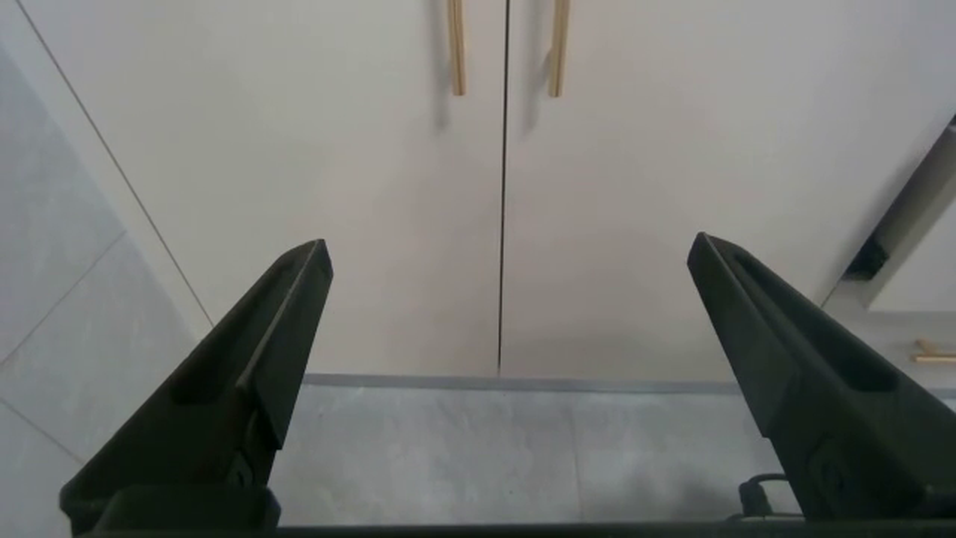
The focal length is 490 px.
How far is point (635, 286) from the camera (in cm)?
55.8
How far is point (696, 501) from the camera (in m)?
0.675
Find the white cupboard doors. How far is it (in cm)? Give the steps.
Location: (672, 180)
Edge pixels: (507, 190), (898, 190)
Apparent span = 898 - 507 = 391 px
Physical span ≈ 37.8 cm
Depth = focal length · physical span / apparent span = 490 · 37.8 / 391 = 47.4 cm
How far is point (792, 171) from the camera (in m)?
0.452
